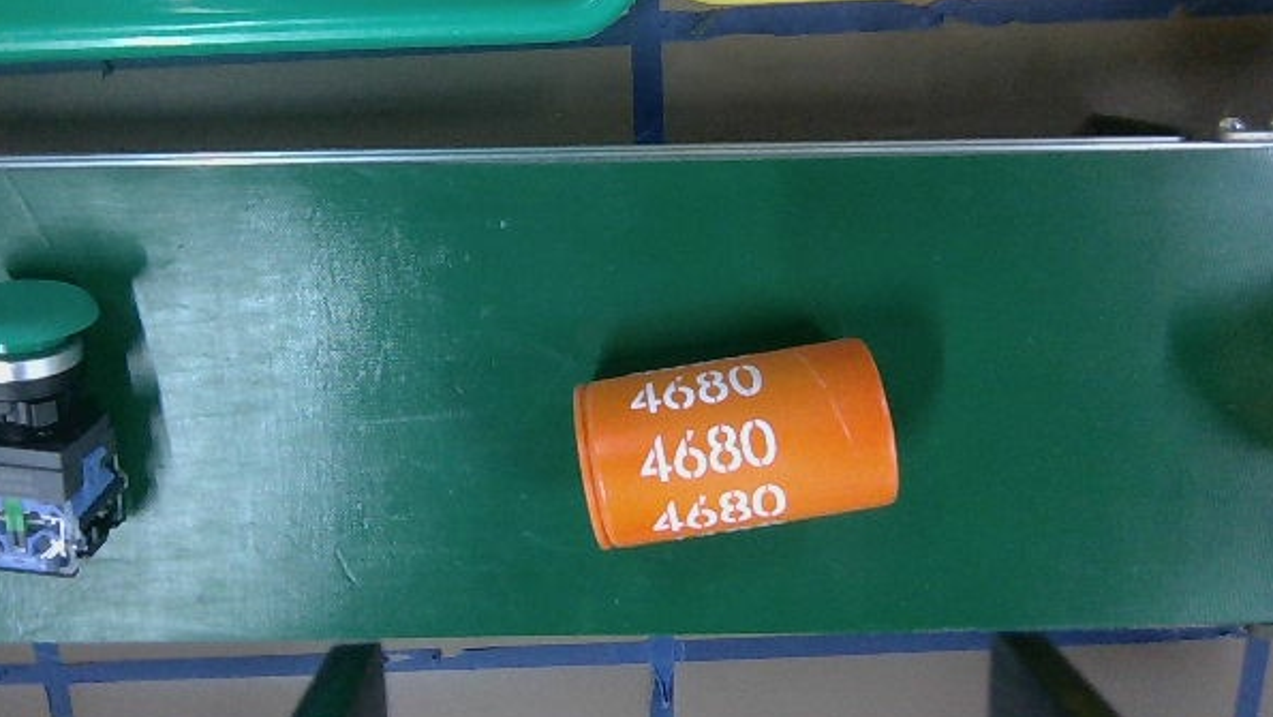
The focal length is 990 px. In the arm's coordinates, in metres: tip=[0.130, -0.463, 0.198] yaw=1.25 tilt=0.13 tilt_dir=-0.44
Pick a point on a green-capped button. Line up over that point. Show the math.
Green-capped button: pixel (16, 317)
Where the gripper would land: (662, 456)
Error right in the picture ≈ -0.171 m
Error up in the picture ≈ 0.034 m
Picture right, in the arm's axes = (cos(yaw), sin(yaw)) = (cos(1.25), sin(1.25)) = (0.315, 0.949)
Picture up, in the arm's axes = (-sin(yaw), cos(yaw)) = (-0.949, 0.315)
Move = error right × picture right + error up × picture up = -0.171 × (0.315, 0.949) + 0.034 × (-0.949, 0.315) = (-0.086, -0.152) m
Target = tip + move = (0.130, -0.463) + (-0.086, -0.152) = (0.044, -0.615) m
Distance to move = √((-0.086)² + (-0.152)²) = 0.175 m
Lined up before moving (within 0.02 m)? 0.175 ≥ 0.02, so no
